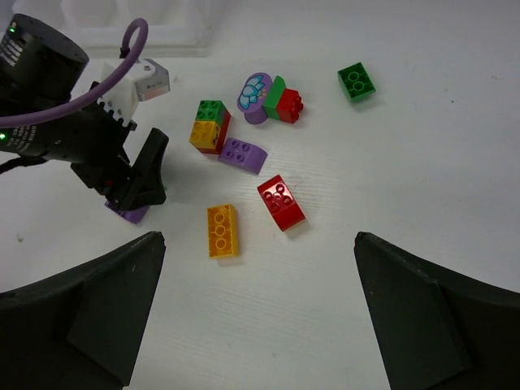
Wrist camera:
If a sheet slid horizontally across the camera's lens and covered the green brick near [356, 84] before the orange-yellow brick near [223, 229], which side did it come in from, left or right?
A) left
B) right
-> B
Would a small pan to the right move the green brick near [356, 84] closer to the edge of the picture?
A) yes
B) no
-> B
Rotating the picture 90 degrees counterclockwise, which would sit farther right, the small purple brick near [242, 154] or the green brick near [356, 84]?
A) the small purple brick
B) the green brick
-> A
